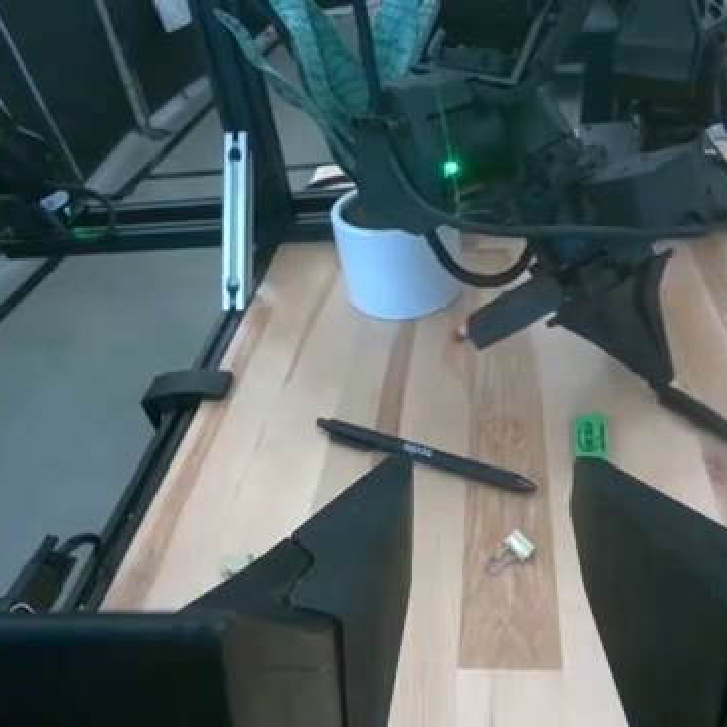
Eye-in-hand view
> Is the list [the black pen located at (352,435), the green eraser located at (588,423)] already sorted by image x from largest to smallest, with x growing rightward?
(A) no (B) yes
A
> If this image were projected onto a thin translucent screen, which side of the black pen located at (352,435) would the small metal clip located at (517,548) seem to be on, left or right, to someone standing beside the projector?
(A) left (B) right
B
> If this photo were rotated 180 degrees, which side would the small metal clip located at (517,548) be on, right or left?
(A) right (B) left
B
